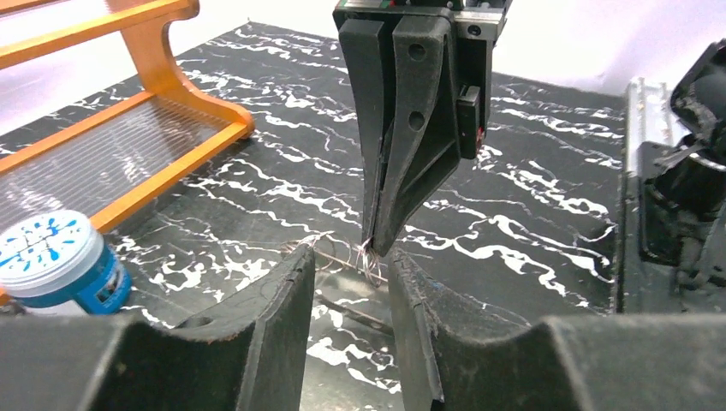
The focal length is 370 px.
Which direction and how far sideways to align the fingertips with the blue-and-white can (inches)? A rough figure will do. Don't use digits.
Left by eight inches.

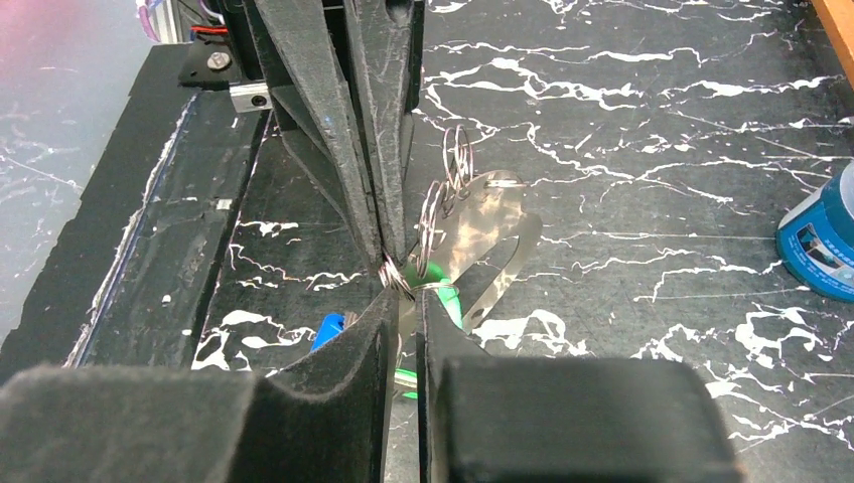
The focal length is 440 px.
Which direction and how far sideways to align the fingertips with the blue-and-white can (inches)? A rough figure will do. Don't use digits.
Right by eight inches.

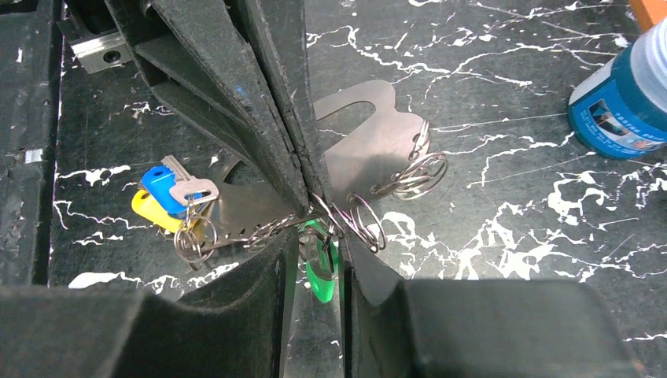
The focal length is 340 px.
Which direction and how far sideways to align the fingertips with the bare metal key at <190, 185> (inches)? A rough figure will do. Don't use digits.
Left by three inches.

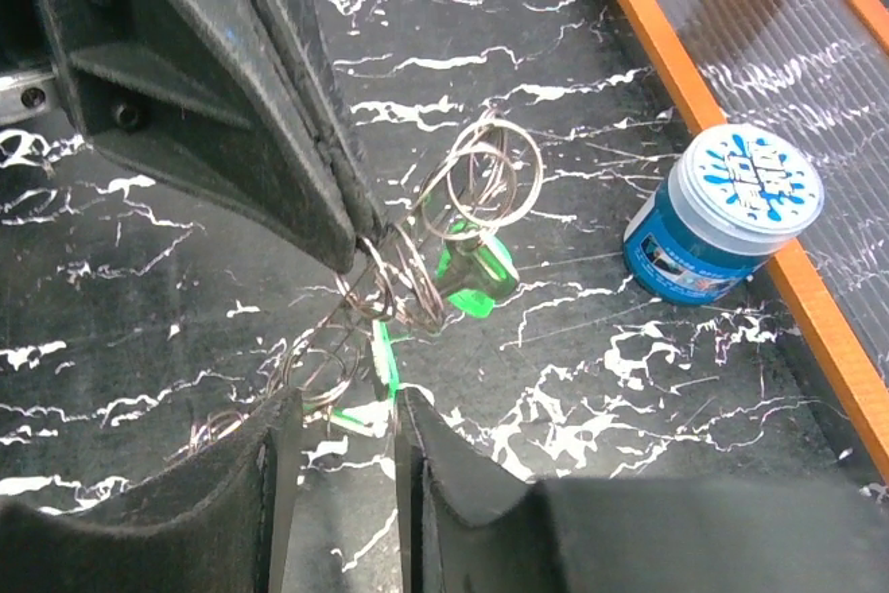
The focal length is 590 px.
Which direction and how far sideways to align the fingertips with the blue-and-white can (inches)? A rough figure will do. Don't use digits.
Right by seven inches.

